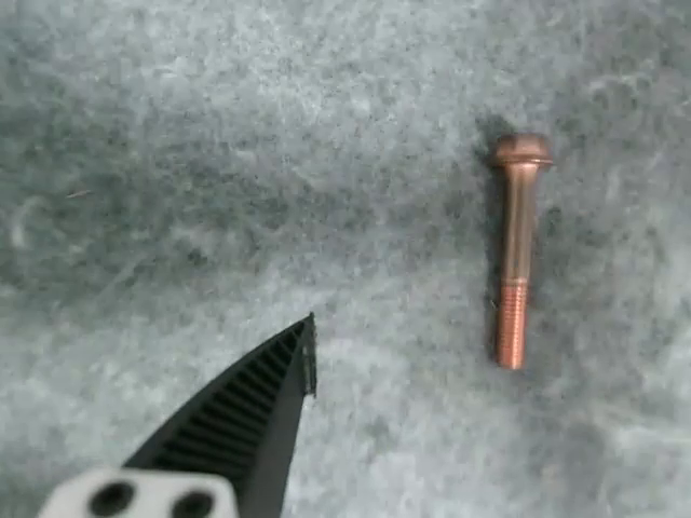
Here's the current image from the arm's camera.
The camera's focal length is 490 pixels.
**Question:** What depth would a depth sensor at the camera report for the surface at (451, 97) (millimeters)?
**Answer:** 158 millimeters

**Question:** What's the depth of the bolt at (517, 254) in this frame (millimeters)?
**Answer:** 155 millimeters

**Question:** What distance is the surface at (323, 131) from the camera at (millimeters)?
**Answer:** 149 millimeters

